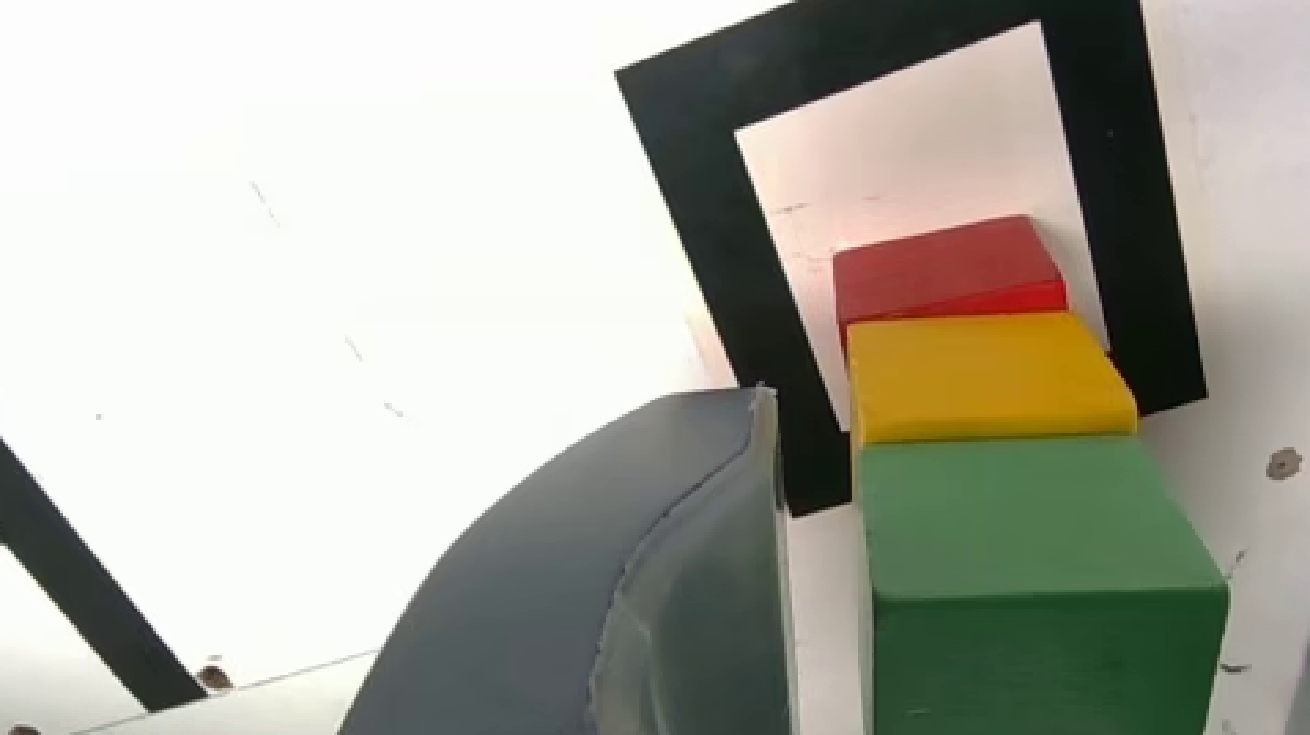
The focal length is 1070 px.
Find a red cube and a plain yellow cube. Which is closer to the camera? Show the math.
Red cube: at (985, 267), depth ≈ 19.9 cm
Plain yellow cube: at (930, 377), depth ≈ 16.5 cm
Depths: 16.5 < 19.9
Answer: plain yellow cube
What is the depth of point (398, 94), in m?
0.210
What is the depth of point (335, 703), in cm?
28.9
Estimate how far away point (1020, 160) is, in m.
0.213
